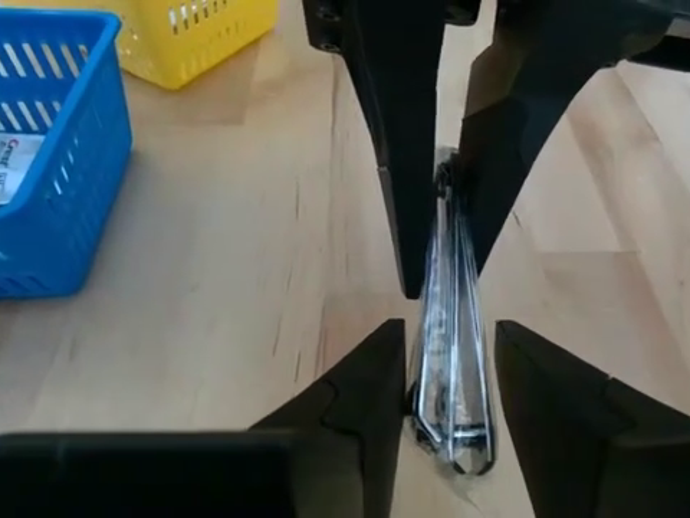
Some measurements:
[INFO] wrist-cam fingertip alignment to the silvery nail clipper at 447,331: 0.2cm to the left, 0.6cm up
